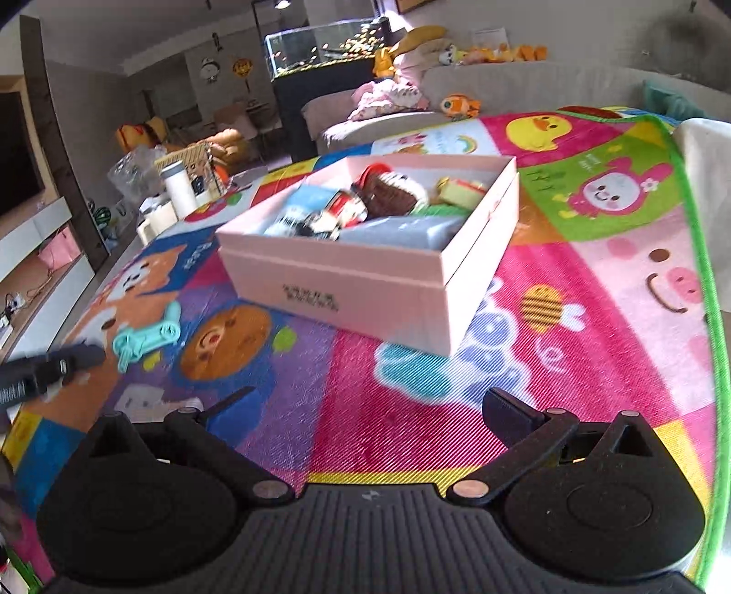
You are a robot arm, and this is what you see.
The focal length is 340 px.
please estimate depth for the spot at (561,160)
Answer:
Looks like 38.8 cm.
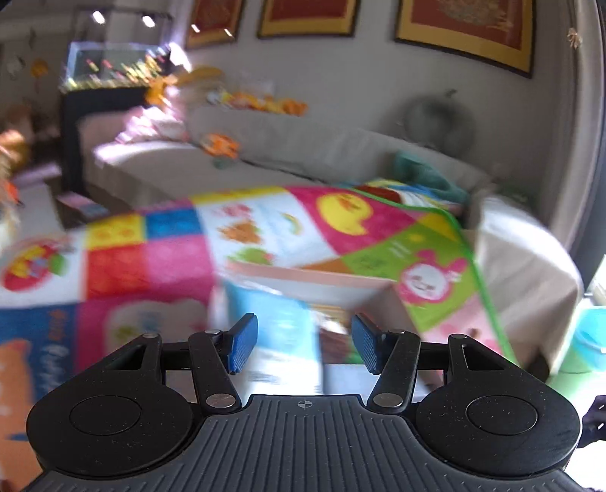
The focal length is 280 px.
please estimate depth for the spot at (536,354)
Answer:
Looks like 39.3 cm.
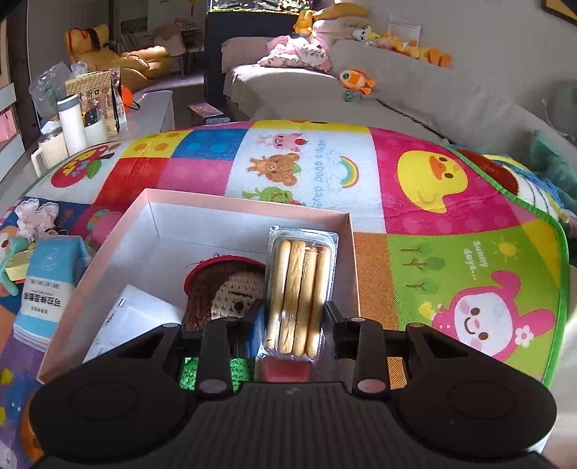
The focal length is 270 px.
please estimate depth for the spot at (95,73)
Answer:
Looks like 57.2 cm.
